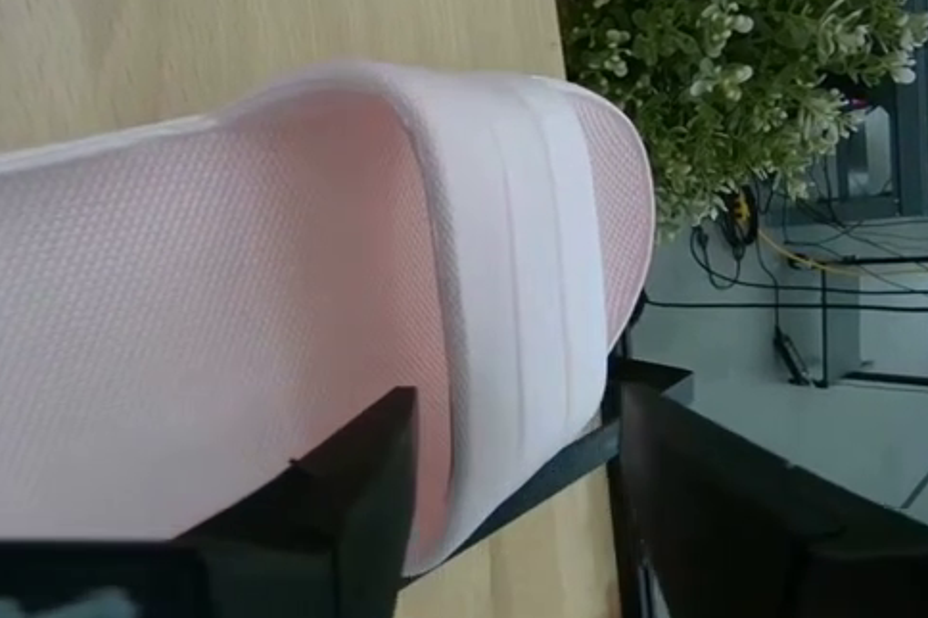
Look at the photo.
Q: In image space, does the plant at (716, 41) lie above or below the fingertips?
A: above
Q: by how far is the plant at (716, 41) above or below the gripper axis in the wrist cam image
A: up: 2.6in
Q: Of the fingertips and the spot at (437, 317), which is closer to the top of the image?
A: the spot at (437, 317)
